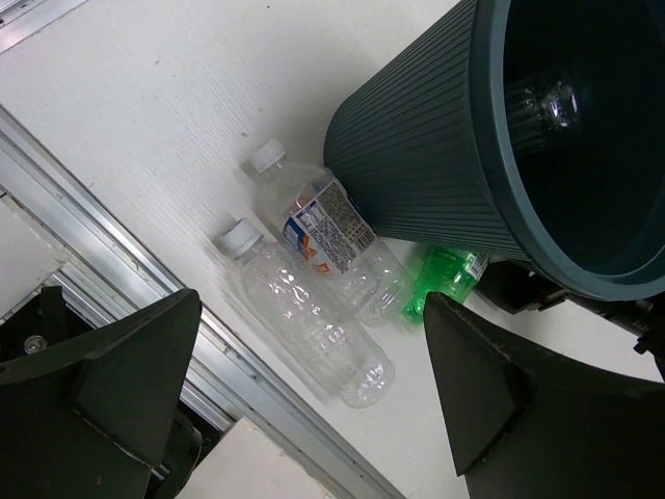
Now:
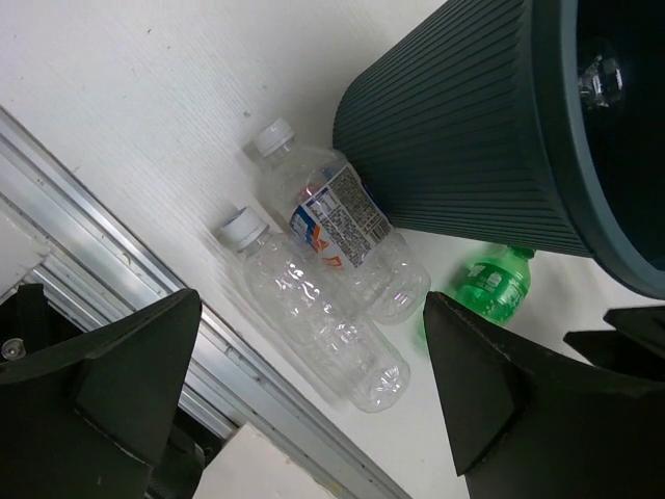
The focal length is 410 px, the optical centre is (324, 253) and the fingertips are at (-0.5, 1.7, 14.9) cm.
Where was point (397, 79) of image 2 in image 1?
[375, 105]
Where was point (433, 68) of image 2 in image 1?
[404, 97]
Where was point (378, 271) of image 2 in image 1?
[363, 277]
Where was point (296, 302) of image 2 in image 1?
[288, 305]
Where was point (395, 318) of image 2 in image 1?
[380, 320]
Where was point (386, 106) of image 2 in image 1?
[366, 129]
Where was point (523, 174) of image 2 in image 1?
[475, 190]
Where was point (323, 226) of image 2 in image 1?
[312, 235]
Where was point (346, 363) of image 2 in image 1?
[335, 361]
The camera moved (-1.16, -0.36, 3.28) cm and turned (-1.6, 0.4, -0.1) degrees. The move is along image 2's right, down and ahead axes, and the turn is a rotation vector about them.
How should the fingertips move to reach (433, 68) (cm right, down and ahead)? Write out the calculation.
In image 1: (404, 97)
Lens distortion: small
Corrected for the turn = (404, 97) rotated by (1.6, -0.4, 0.1) degrees = (402, 84)
Shift in x = 402 - 433 = -31 px
Pixels from centre = 402 - 324 = 78 px
Depth = (focal length · move right - pixels from centre · move ahead) / shift = (410 · (-1.16) - 78 · 3.28) / (-31) = (-475.6 - 255.84) / (-31) = -731.44 / (-31) = 23.6 cm
Right of the camera ≈ 6.4 cm
Down from the camera ≈ -10.8 cm
From the fingertips = (right, down, depth) - fingertips = (6.4, -10.8, 23.6) - (-0.5, 1.7, 14.9) = (6.9, -12.5, 8.7) cm
If I closed now, would that point be between the fingertips? no
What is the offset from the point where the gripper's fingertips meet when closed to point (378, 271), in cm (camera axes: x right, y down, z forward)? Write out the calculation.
In image 1: (363, 277)
Lens distortion: small
Corrected for the turn = (363, 277) rotated by (1.6, -0.4, 0.1) degrees = (360, 266)
Shift in x = 360 - 378 = -18 px
Pixels from centre = 360 - 324 = 36 px
Depth = (focal length · move right - pixels from centre · move ahead) / shift = (410 · (-1.16) - 36 · 3.28) / (-18) = (-475.6 - 118.08) / (-18) = -593.68 / (-18) = 33.0 cm
Right of the camera = (x - centre x) · depth / focal length = (378 - 324) · 33.0 / 410 = 4.3 cm
Down from the camera = (y - centre y) · depth / focal length = (271 - 253) · 33.0 / 410 = 1.4 cm
From the fingertips = (right, down, depth) - fingertips = (4.3, 1.4, 33.0) - (-0.5, 1.7, 14.9) = (4.8, -0.3, 18.1) cm
If I closed now, would that point be between the fingertips? no
